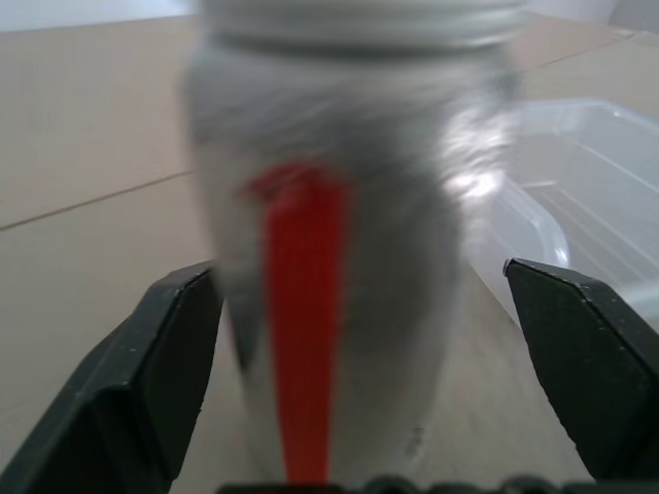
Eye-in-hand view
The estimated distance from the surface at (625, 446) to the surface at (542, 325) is 1.0 inches.
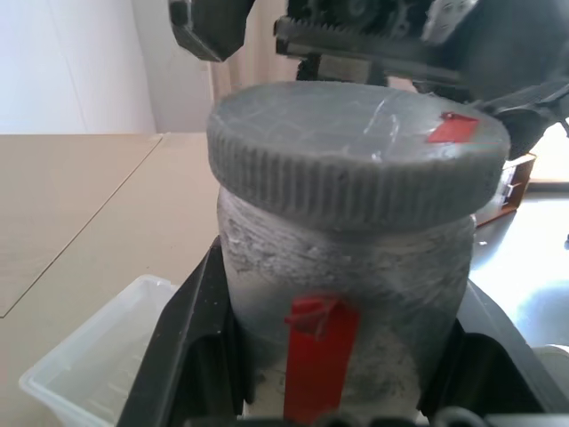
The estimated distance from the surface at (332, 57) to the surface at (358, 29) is 0.4 inches.
